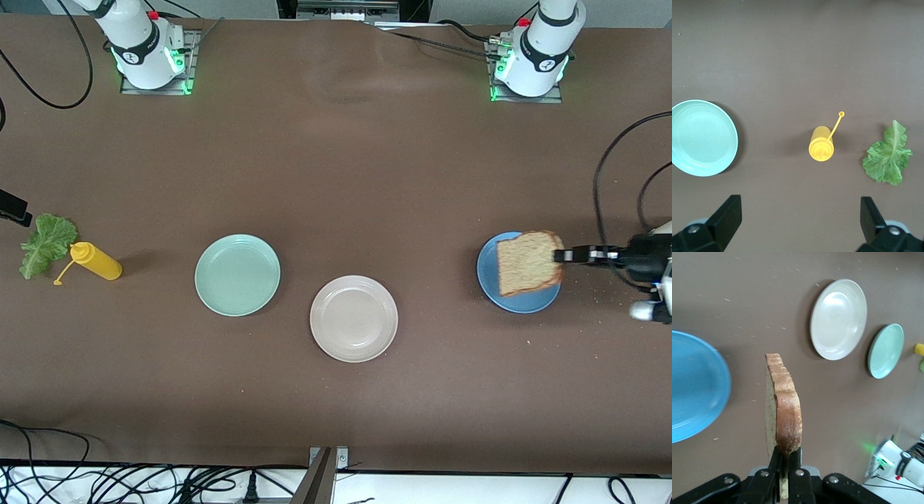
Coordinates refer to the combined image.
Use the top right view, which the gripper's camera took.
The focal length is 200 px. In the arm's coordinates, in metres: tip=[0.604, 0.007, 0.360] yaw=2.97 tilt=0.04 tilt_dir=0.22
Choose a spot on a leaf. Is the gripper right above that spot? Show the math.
Leaf: pixel (888, 155)
Spot straight below the gripper: (813, 142)
Offset right in the picture ≈ 0.181 m
Offset up in the picture ≈ -0.059 m
Picture right, in the arm's axes = (cos(yaw), sin(yaw)) = (cos(2.97), sin(2.97)) = (-0.985, 0.171)
Picture up, in the arm's axes = (-sin(yaw), cos(yaw)) = (-0.171, -0.985)
Move = offset right · picture right + offset up · picture up = 0.181 · (-0.985, 0.171) + (-0.059) · (-0.171, -0.985) = (-0.168, 0.089) m
Goal = tip + move = (0.604, 0.007) + (-0.168, 0.089) = (0.436, 0.096) m
Length of the move = √((-0.168)² + 0.089²) = 0.190 m
Lined up (within 0.02 m)? 0.190 ≥ 0.02, so no
